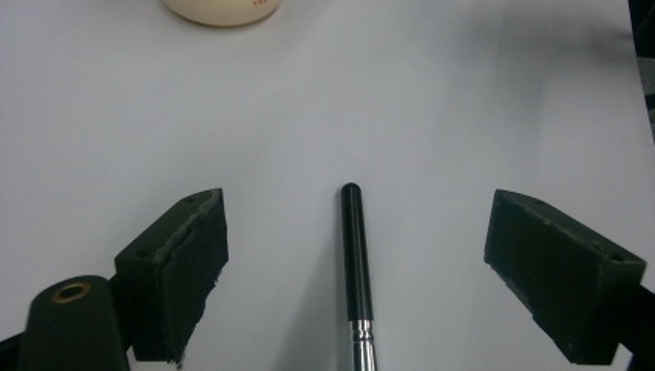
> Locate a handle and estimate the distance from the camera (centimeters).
(356,255), 16.9 centimeters
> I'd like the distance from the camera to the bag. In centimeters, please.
no bag visible
